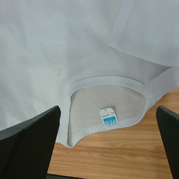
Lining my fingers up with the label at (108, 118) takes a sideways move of 0.2 centimetres left.
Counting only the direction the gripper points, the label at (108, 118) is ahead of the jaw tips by 5.0 centimetres.
